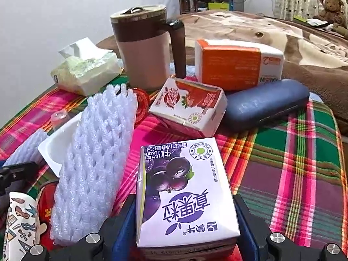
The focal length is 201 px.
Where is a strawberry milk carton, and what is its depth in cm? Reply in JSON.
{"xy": [190, 106], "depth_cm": 20.1}
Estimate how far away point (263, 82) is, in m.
0.271
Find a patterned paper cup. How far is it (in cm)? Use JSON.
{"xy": [22, 227], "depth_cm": 10.6}
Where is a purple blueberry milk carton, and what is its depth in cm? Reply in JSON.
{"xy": [187, 194], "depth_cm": 10.2}
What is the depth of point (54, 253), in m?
0.066
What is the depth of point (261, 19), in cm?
118.7
